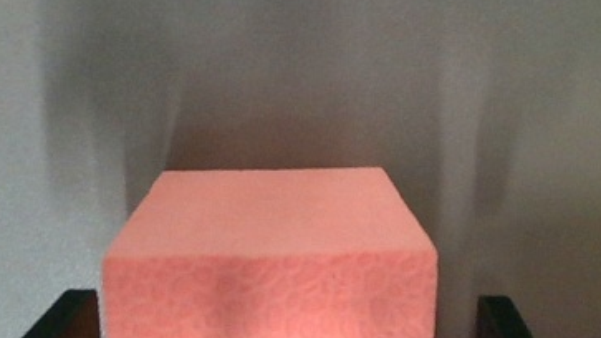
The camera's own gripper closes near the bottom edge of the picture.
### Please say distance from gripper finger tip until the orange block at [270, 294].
about 5.8 cm

